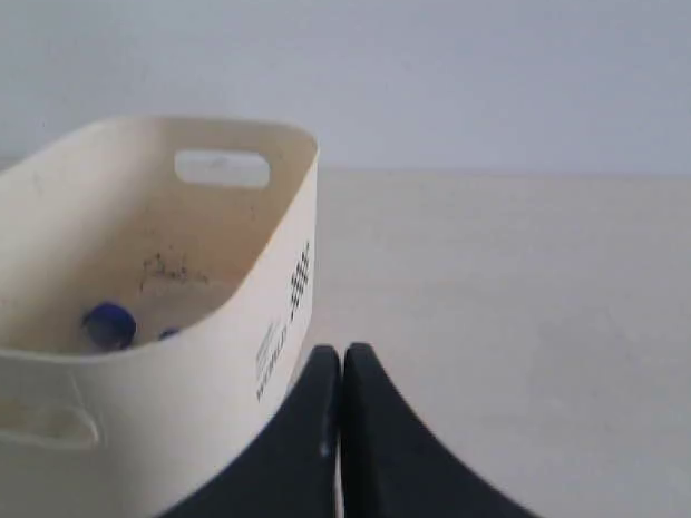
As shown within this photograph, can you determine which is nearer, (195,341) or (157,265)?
(195,341)

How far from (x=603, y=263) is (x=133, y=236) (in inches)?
15.56

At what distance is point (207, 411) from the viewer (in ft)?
0.78

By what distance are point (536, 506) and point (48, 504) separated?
24.0 cm

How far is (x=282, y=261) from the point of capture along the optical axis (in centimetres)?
28.8

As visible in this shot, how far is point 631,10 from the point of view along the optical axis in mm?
524

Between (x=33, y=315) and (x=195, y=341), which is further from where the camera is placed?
(x=33, y=315)

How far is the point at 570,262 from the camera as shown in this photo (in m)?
0.48

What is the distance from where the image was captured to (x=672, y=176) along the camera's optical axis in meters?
0.62

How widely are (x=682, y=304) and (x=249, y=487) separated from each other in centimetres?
45.1

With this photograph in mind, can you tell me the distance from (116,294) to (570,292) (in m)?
0.36

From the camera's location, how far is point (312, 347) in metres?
0.40

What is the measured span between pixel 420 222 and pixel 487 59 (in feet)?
0.60

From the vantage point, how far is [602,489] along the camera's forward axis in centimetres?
30.2

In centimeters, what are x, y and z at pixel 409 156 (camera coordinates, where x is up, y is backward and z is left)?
(11.9, -63.0, -7.4)

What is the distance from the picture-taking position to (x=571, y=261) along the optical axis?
18.99 inches

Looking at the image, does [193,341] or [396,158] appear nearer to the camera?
[193,341]

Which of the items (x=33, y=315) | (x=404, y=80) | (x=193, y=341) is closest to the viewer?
(x=193, y=341)

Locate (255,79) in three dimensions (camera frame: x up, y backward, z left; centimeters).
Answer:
(19.4, -58.8, 9.7)

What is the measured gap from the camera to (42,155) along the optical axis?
35.5 cm

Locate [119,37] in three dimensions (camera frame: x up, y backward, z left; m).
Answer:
(0.232, -0.571, 0.236)

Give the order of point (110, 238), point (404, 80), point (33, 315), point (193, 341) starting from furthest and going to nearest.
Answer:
point (404, 80), point (110, 238), point (33, 315), point (193, 341)

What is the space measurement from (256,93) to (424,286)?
0.30 meters
